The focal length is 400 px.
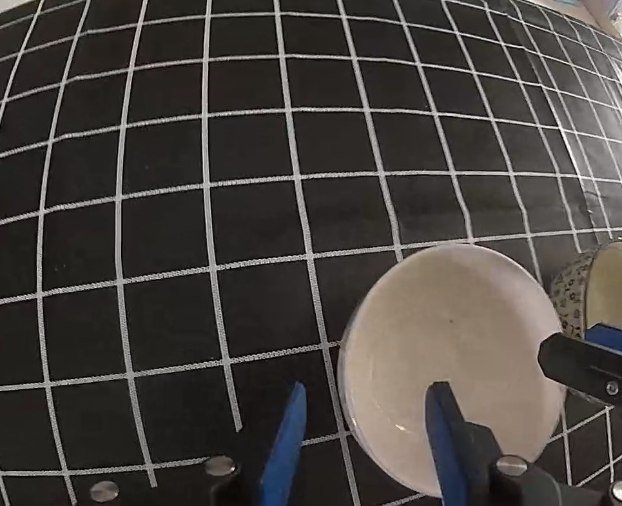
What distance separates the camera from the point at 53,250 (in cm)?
18.7

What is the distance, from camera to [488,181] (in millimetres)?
251

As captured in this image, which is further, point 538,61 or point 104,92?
point 538,61

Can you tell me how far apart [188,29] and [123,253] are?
0.165 meters

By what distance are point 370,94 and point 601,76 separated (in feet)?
1.056

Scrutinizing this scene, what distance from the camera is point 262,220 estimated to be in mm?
214

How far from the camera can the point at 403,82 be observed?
260mm

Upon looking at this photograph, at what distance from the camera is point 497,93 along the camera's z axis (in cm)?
27.8

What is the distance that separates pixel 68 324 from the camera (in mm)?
179

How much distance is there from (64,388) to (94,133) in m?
0.146

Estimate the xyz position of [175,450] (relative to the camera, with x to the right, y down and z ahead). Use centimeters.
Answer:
(-7.1, 9.7, 17.3)

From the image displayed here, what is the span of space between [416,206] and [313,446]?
0.151 meters

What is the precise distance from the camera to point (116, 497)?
0.214 feet

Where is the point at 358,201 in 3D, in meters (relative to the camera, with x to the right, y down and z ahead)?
(0.027, -0.030, 0.228)

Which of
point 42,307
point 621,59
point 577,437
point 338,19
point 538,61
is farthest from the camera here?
point 621,59

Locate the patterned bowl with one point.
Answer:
(609, 293)

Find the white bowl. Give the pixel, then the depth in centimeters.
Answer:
[448, 352], 19.5 centimeters

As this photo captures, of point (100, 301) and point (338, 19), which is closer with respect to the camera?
point (100, 301)

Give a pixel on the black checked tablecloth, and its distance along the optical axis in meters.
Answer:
(99, 176), 0.203 meters

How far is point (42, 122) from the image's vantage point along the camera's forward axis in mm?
204
